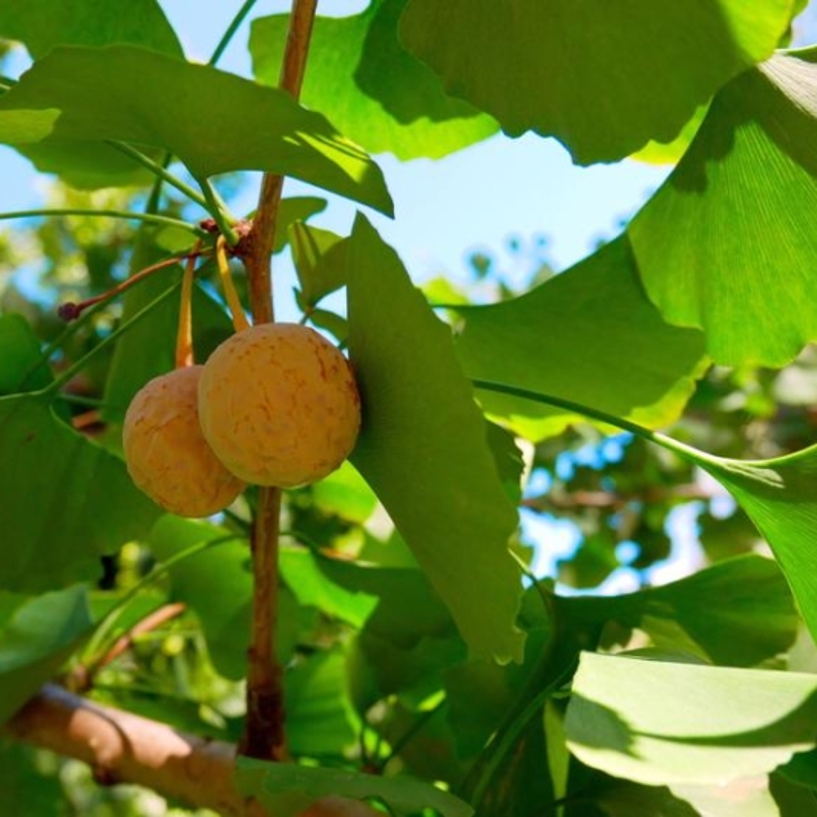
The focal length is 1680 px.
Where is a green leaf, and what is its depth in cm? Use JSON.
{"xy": [431, 448], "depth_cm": 24.0}
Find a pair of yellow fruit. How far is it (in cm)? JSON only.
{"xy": [244, 419], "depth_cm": 24.6}
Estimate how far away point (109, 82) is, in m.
0.245
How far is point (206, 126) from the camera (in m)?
0.251
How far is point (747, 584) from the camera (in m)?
0.292
